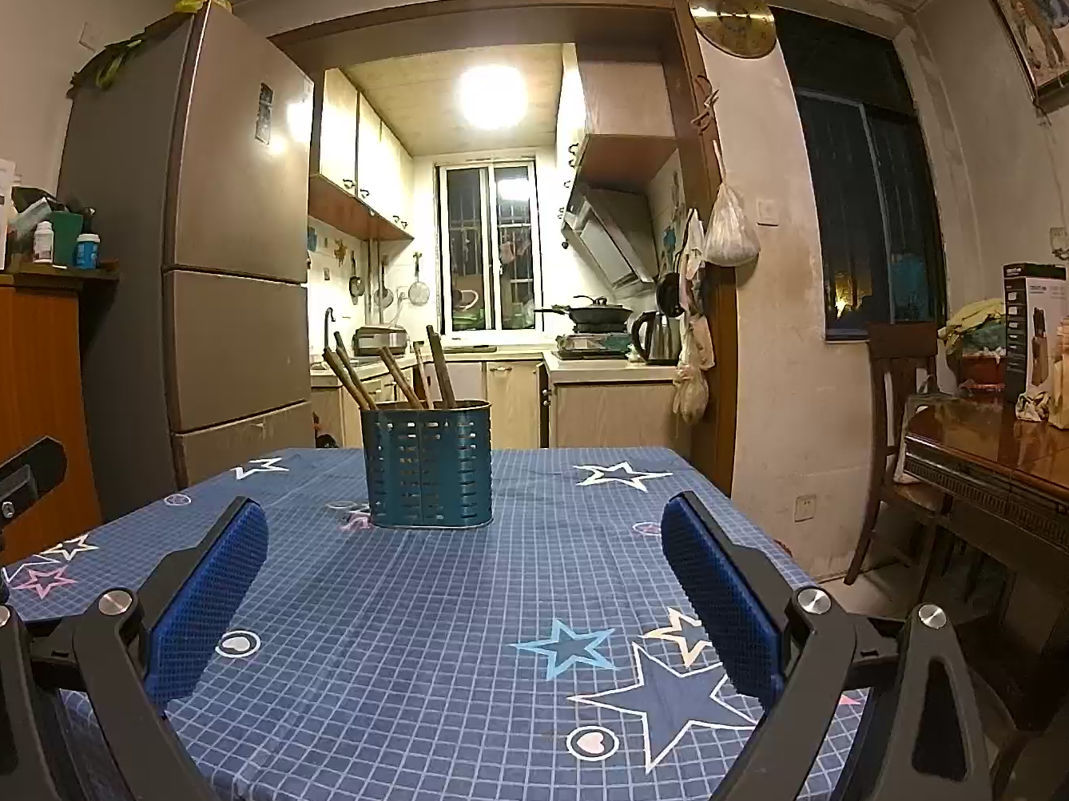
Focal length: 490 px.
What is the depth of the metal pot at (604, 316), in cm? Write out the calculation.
Real size: about 37.6 cm
Opposite edges: (556, 313), (631, 313)
Size in the image = 631 - 556 = 75 px
Distance = focal length * real size / size in the image = 490 * 37.6 / 75 = 245.7 cm
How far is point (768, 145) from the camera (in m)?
1.299
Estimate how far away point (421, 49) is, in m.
1.676
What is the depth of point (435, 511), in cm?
53.7
